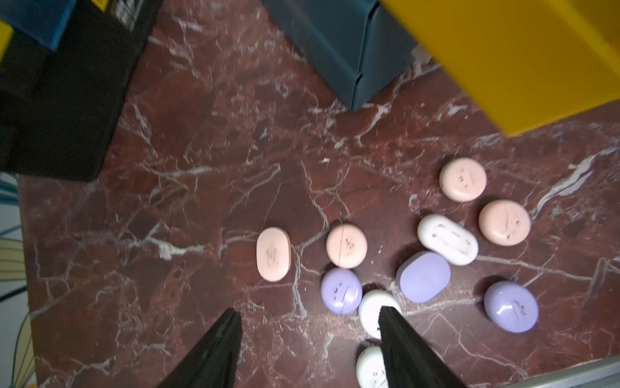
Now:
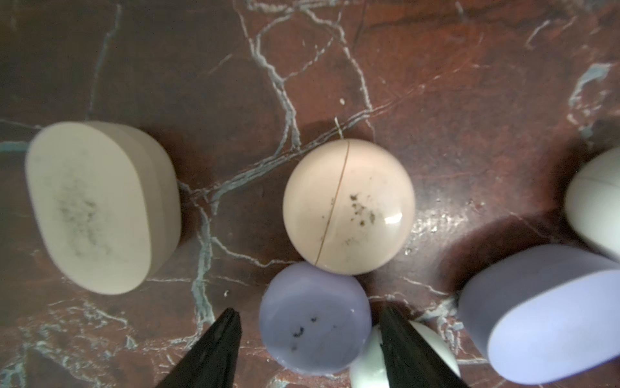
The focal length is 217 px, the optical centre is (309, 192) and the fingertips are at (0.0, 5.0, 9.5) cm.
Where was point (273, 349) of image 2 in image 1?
[327, 301]
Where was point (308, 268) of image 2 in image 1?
[336, 268]
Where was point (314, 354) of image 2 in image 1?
[343, 298]
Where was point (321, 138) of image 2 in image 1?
[335, 224]
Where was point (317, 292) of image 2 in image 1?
[340, 275]
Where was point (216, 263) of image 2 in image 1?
[302, 275]
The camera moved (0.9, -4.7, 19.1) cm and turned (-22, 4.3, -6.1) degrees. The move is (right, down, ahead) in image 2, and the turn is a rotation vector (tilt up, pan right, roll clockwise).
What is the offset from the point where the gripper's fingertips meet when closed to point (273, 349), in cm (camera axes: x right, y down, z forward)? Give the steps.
Match in image 1: (327, 301)
Lens distortion: small
With the camera's turn undone = (327, 301) rotated by (22, -4.3, 6.1) degrees = (303, 210)
Disparity in y = 210 - 349 = -139 px
Pixels from centre = 210 - 192 = 18 px
Depth = (focal length * move down - pixels from centre * move ahead) / disparity = (217 * (-4.7) - 18 * 19.1) / (-139) = (-1019.9 - 343.8) / (-139) = -1363.7 / (-139) = 9.8 cm
Right of the camera ≈ -1.6 cm
Down from the camera ≈ 6.6 cm
Offset = (right, down, depth) - fingertips = (-1.6, 6.6, 9.8) - (0.0, 5.0, 9.5) = (-1.6, 1.6, 0.3) cm
If I closed now, would that point be between the fingertips? maybe
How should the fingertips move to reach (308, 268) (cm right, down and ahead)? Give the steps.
Match in image 1: (336, 268)
Lens distortion: small, but non-square pixels can throw off triangulation
Estimated depth ≈ 9.1 cm
Right of the camera ≈ -0.1 cm
Down from the camera ≈ 3.0 cm
Offset = (right, down, depth) - fingertips = (-0.1, 3.0, 9.1) - (0.0, 5.0, 9.5) = (-0.1, -2.0, -0.4) cm
If I closed now, would that point be between the fingertips? no
